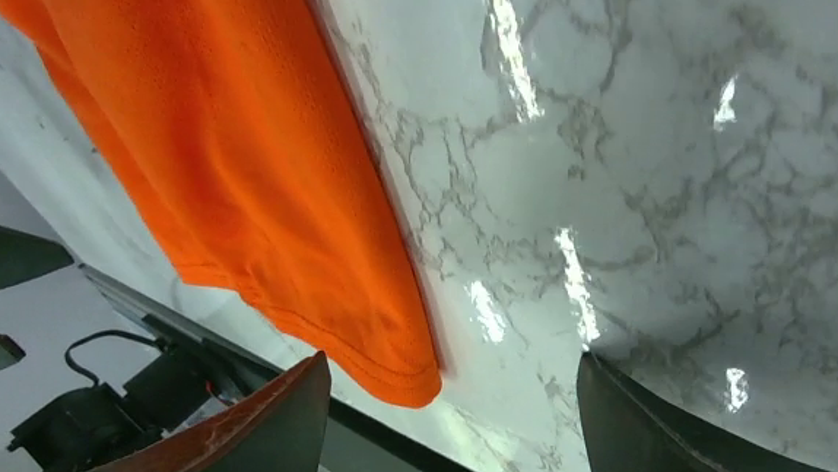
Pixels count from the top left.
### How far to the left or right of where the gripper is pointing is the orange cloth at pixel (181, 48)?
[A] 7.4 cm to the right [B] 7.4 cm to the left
[B] 7.4 cm to the left

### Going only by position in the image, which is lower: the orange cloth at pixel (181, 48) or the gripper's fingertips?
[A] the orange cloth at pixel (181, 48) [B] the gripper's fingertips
[B] the gripper's fingertips

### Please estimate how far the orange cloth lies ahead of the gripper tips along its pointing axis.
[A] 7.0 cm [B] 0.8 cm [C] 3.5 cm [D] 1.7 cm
[A] 7.0 cm

